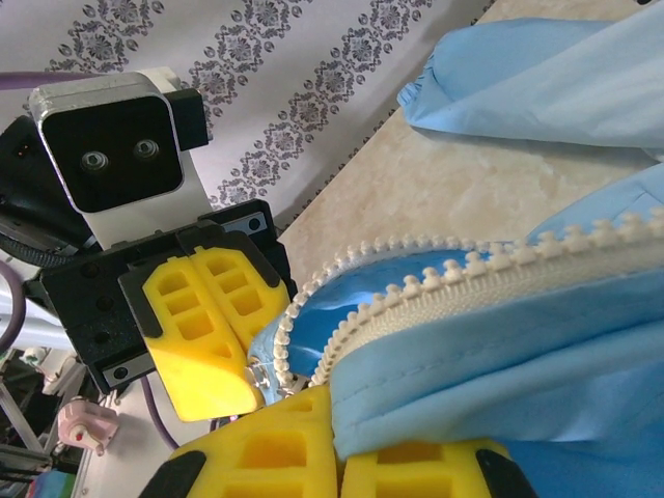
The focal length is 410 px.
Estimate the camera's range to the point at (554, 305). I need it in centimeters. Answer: ~6.2cm
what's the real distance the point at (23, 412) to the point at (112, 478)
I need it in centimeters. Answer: ~297.5cm
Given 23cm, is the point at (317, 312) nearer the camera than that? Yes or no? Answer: Yes
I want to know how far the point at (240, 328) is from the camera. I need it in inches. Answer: ~5.3in
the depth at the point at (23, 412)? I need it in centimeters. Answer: ~285.9cm
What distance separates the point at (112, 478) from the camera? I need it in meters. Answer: ~0.646m
